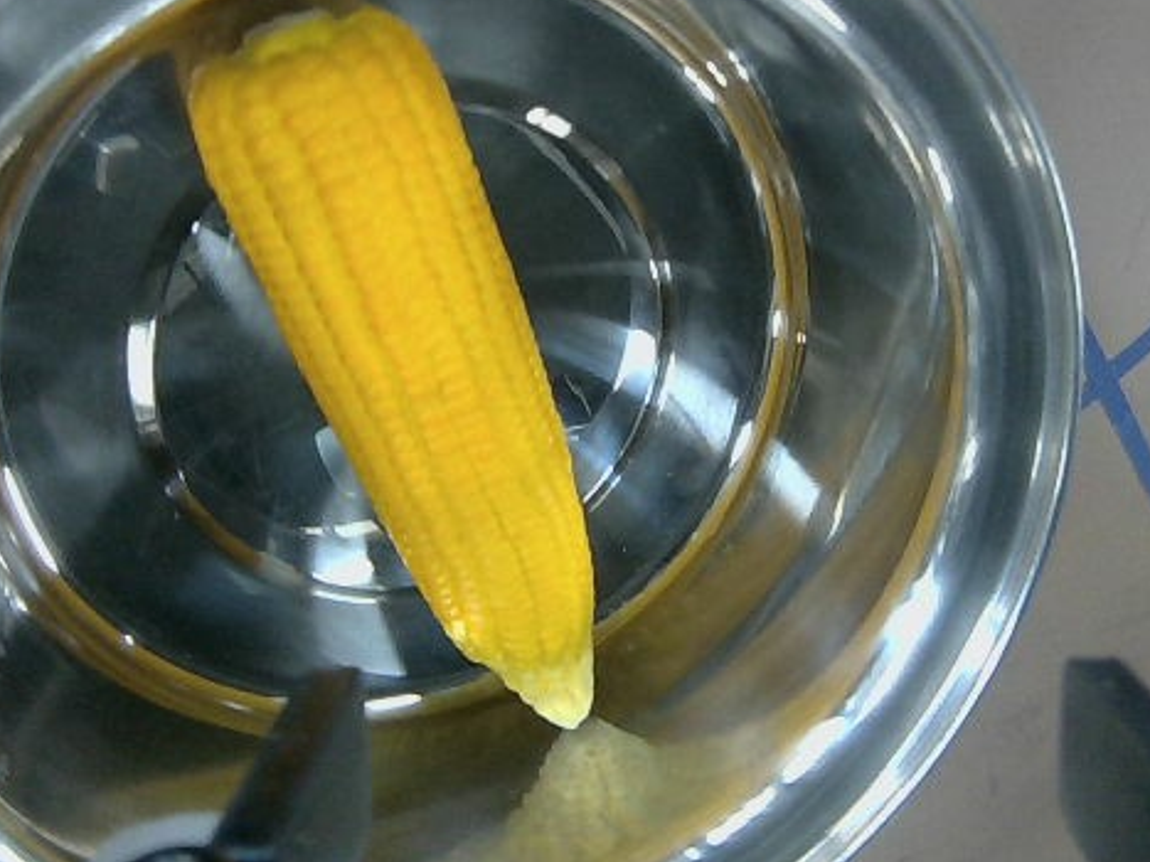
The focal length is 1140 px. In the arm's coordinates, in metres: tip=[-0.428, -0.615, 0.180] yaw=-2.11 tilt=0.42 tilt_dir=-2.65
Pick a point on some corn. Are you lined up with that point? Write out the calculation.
Corn: pixel (326, 126)
Going straight down, the gripper lands at: (524, 433)
Gap right in the picture ≈ -0.036 m
Gap up in the picture ≈ 0.068 m
Picture right, in the arm's axes = (cos(yaw), sin(yaw)) = (cos(-2.11), sin(-2.11)) = (-0.513, -0.858)
Picture up, in the arm's axes = (-sin(yaw), cos(yaw)) = (0.858, -0.513)
Move = gap right * picture right + gap up * picture up = -0.036 * (-0.513, -0.858) + 0.068 * (0.858, -0.513) = (0.077, -0.004) m
Goal = tip + move = (-0.428, -0.615) + (0.077, -0.004) = (-0.351, -0.619) m
Length of the move = sqrt(0.077^2 + (-0.004)^2) = 0.077 m
Lined up (within 0.02 m)? 0.077 >= 0.02, so no
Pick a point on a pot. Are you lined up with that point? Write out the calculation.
Pot: pixel (764, 163)
Going straight down, the gripper lands at: (524, 433)
Gap right in the picture ≈ 0.075 m
Gap up in the picture ≈ 0.044 m
Picture right, in the arm's axes = (cos(yaw), sin(yaw)) = (cos(-2.11), sin(-2.11)) = (-0.513, -0.858)
Picture up, in the arm's axes = (-sin(yaw), cos(yaw)) = (0.858, -0.513)
Move = gap right * picture right + gap up * picture up = 0.075 * (-0.513, -0.858) + 0.044 * (0.858, -0.513) = (-0.001, -0.087) m
Goal = tip + move = (-0.428, -0.615) + (-0.001, -0.087) = (-0.429, -0.702) m
Length of the move = sqrt((-0.001)^2 + (-0.087)^2) = 0.087 m
Lined up (within 0.02 m)? 0.087 >= 0.02, so no
